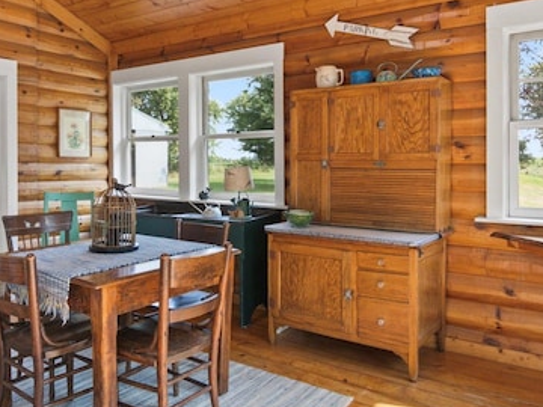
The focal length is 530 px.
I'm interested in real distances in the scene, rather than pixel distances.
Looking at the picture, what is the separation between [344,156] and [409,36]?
0.93 meters

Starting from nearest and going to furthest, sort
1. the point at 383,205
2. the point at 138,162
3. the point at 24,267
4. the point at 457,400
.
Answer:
1. the point at 24,267
2. the point at 457,400
3. the point at 383,205
4. the point at 138,162

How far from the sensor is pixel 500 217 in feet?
11.2

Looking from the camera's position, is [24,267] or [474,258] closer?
[24,267]

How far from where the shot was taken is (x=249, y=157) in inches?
185

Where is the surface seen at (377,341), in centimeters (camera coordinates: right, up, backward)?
(63, -83, -330)

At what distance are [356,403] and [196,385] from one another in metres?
0.86

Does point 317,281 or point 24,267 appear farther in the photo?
point 317,281

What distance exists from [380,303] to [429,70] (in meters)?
1.51

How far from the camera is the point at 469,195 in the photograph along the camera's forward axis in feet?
11.7

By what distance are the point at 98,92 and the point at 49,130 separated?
0.71m

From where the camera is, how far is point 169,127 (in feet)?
17.1

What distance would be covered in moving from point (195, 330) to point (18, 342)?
0.81 meters

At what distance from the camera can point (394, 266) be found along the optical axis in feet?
10.5

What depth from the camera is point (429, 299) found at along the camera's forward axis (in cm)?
339

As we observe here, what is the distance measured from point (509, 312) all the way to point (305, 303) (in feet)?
4.17

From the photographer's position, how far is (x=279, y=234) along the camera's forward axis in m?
3.63

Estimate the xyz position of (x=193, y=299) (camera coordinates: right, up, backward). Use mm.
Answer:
(-420, -508, -2842)

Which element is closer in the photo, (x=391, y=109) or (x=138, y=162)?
(x=391, y=109)

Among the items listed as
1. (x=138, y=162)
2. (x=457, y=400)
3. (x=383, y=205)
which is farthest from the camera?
(x=138, y=162)

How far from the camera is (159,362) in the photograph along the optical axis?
7.41 feet

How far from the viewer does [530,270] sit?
3.39 metres

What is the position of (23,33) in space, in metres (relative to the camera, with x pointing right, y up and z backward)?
(-2.25, 1.54, -4.56)
